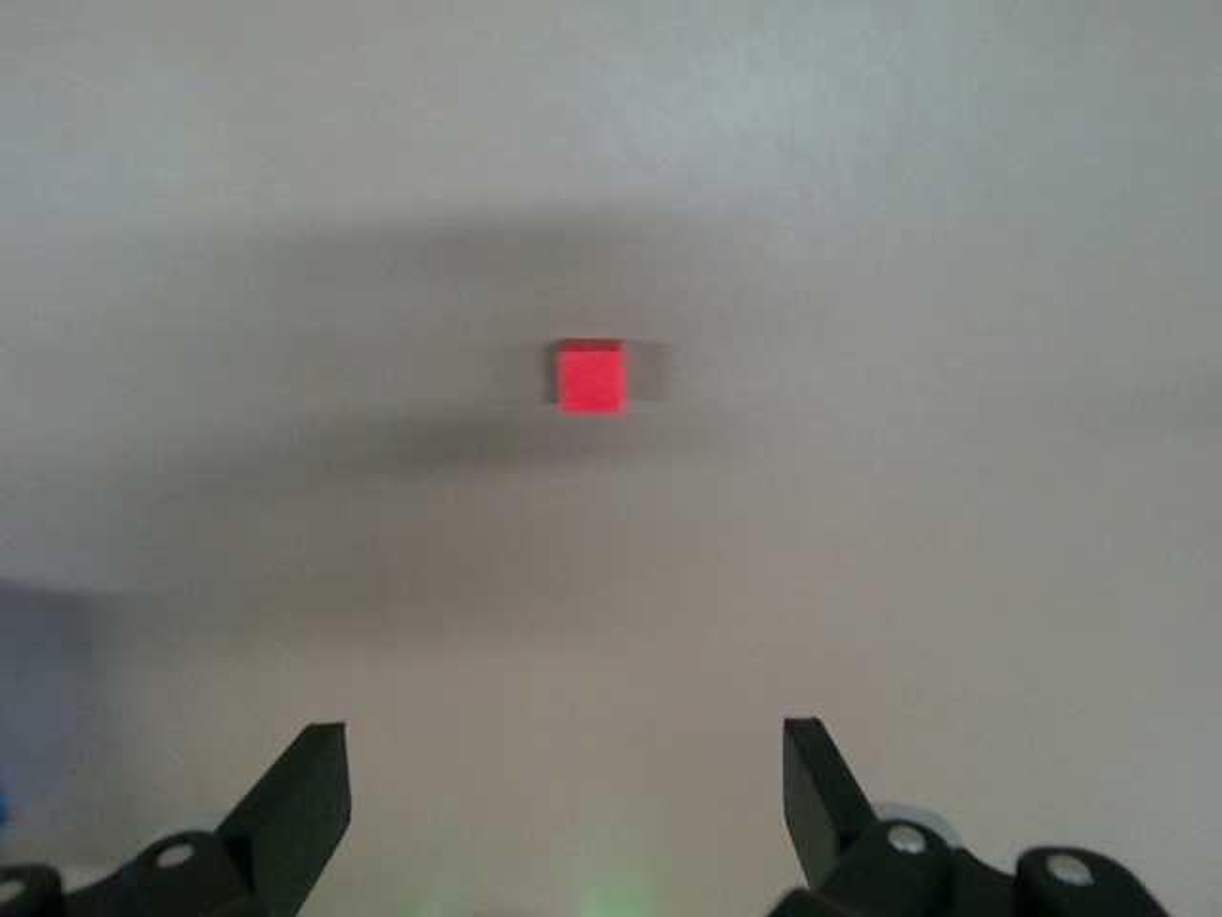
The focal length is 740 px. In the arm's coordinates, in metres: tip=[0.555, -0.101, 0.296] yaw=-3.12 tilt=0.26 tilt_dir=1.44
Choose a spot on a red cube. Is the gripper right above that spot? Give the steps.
Red cube: at (587, 362)
Spot straight below the gripper: (610, 390)
Offset right in the image ≈ -0.014 m
Offset up in the image ≈ 0.016 m
Image right, in the arm's axes = (cos(yaw), sin(yaw)) = (cos(-3.12), sin(-3.12)) = (-1.000, -0.022)
Image up, in the arm's axes = (-sin(yaw), cos(yaw)) = (0.022, -1.000)
Move = offset right × image right + offset up × image up = -0.014 × (-1.000, -0.022) + 0.016 × (0.022, -1.000) = (0.014, -0.016) m
Target = tip + move = (0.555, -0.101) + (0.014, -0.016) = (0.569, -0.117) m
Distance to move = √(0.014² + (-0.016)²) = 0.021 m
Lined up (within 0.02 m)? 0.021 ≥ 0.02, so no
